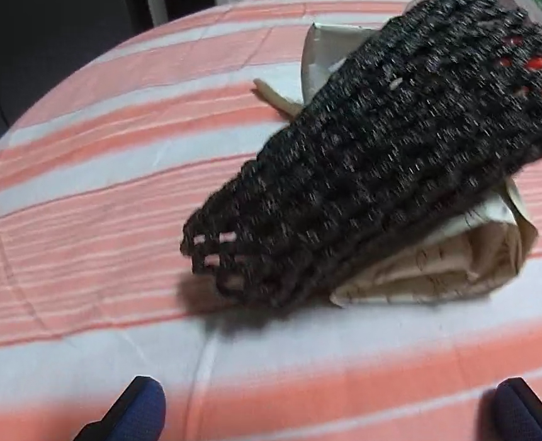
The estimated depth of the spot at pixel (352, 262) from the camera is 0.102 m.
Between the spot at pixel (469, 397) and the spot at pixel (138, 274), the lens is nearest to the spot at pixel (469, 397).
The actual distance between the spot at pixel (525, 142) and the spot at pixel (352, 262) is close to 0.055 m.
